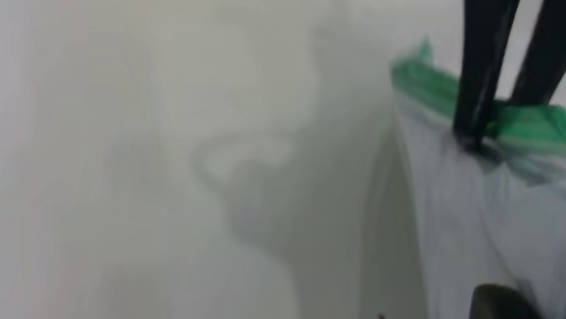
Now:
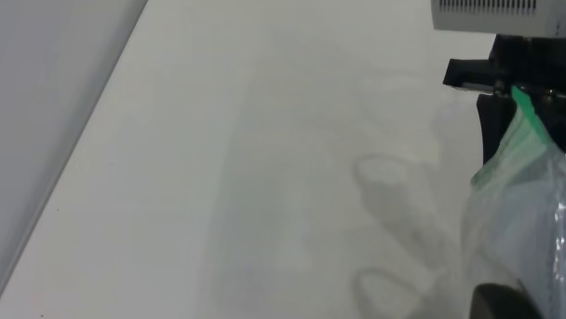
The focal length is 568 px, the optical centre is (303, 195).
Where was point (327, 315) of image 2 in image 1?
[175, 273]
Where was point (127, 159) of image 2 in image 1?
out of view
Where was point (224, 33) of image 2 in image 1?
out of view
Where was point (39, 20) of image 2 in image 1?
out of view
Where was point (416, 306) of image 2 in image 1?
[284, 246]
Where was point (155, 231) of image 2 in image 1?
out of view
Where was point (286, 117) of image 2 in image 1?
[106, 9]
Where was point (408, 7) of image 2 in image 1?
out of view
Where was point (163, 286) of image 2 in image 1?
out of view
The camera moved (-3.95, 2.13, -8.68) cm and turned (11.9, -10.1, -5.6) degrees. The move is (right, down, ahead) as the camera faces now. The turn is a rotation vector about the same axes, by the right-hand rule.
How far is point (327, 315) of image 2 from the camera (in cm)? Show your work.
In image 1: (175, 273)
Lens distortion: small
Without the rotation = (175, 273) rotated by (-11.9, 10.1, 5.6) degrees = (261, 386)
Shift in y = 386 - 315 = 71 px
Pixels from centre = 386 - 195 = 191 px
Depth = (focal length · move down - pixels from centre · move ahead) / shift = (568 · 2.13 - 191 · (-8.68)) / 71 = (1209.84 - (-1657.88)) / 71 = 2867.72 / 71 = 40.4 cm
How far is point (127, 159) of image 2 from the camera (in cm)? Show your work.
In image 1: out of view, so can't triangulate
Estimated depth ≈ 50.2 cm
